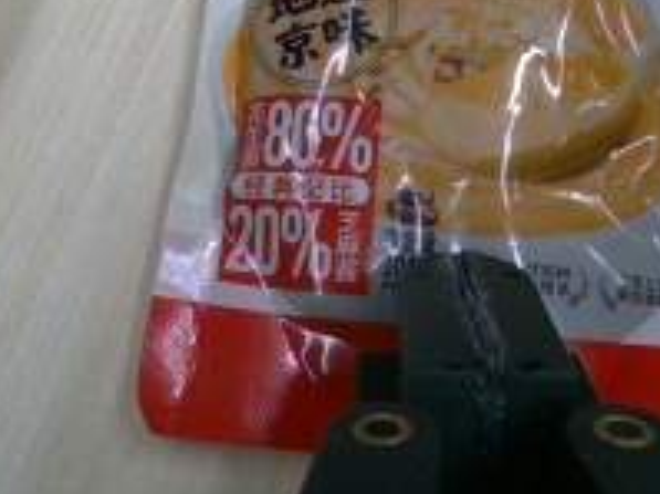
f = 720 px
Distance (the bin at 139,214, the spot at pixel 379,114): Not visible.
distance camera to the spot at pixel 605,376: 102 mm.
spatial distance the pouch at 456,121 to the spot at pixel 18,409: 79 mm.
